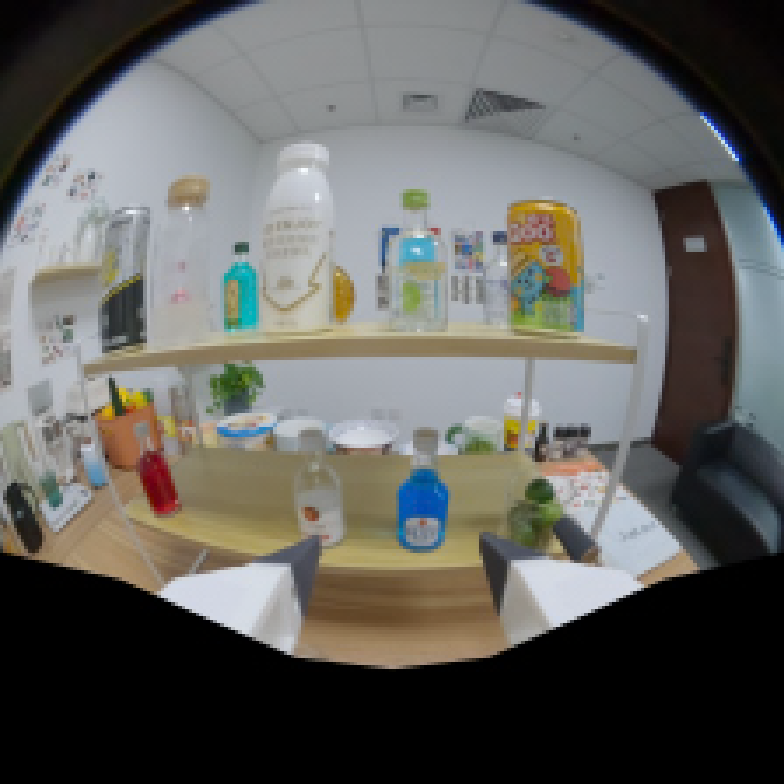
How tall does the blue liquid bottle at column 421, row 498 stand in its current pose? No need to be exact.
It's 96 millimetres tall.
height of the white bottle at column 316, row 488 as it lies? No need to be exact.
It stands 96 millimetres high.
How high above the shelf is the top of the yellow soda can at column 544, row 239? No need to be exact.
It reaches 255 millimetres.
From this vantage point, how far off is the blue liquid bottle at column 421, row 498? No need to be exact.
It's roughly 212 millimetres from the lens.
